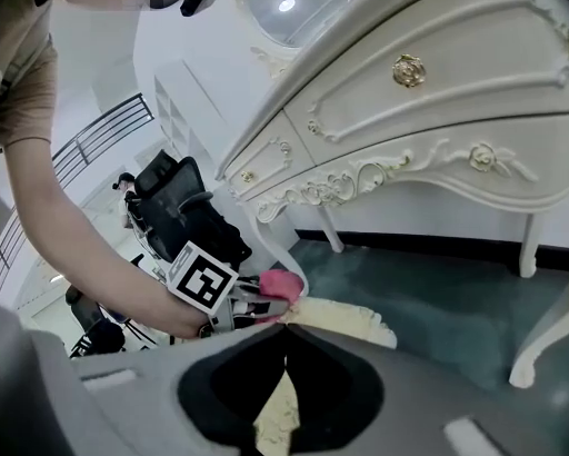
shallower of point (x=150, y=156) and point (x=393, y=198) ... Point (x=393, y=198).
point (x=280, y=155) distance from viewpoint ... 34.8 cm.
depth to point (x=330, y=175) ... 28.9 cm.
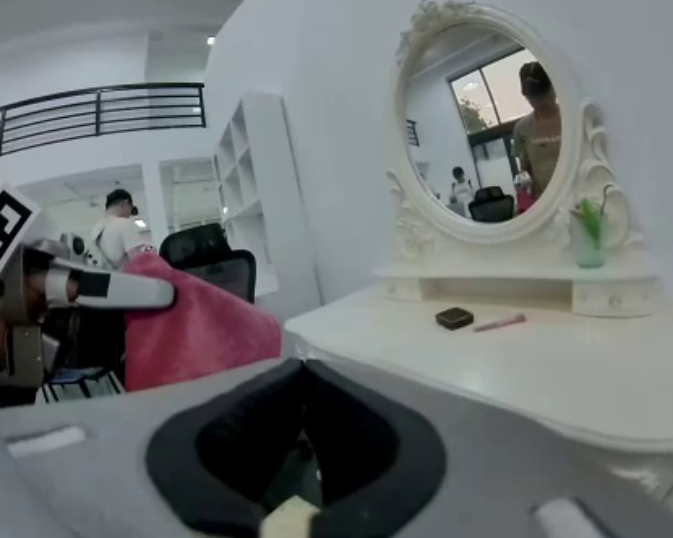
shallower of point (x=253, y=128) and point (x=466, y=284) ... Point (x=466, y=284).
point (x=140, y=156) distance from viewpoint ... 232.9 cm.
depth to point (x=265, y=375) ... 9.7 cm.
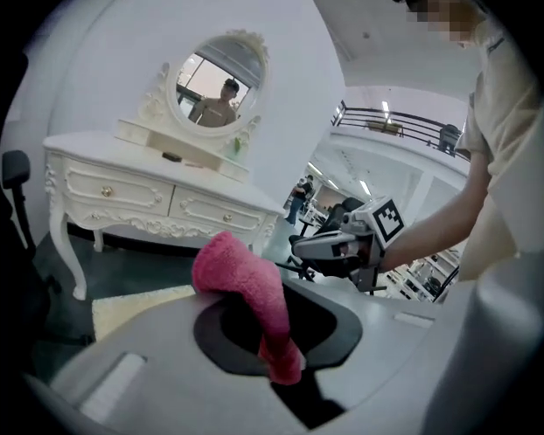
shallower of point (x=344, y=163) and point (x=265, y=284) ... Point (x=265, y=284).
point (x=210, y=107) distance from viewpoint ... 59.5 cm.
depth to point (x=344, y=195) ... 504.7 cm.
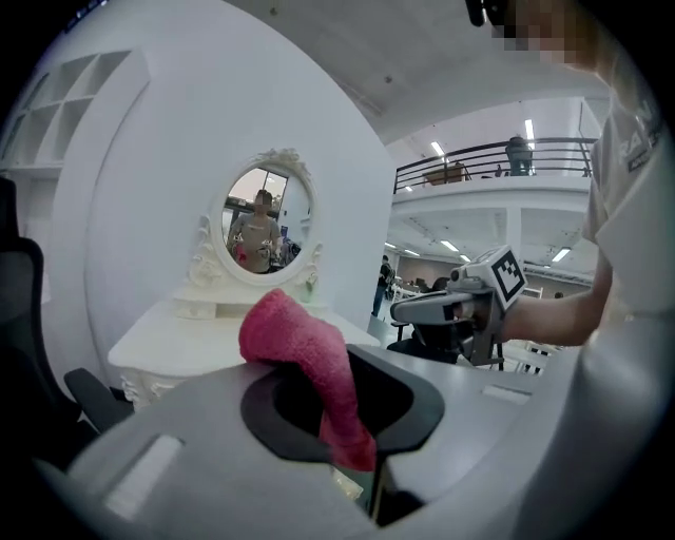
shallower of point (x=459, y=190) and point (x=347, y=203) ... Point (x=347, y=203).
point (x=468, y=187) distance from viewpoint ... 216.7 cm.
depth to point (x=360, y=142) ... 103.3 cm.
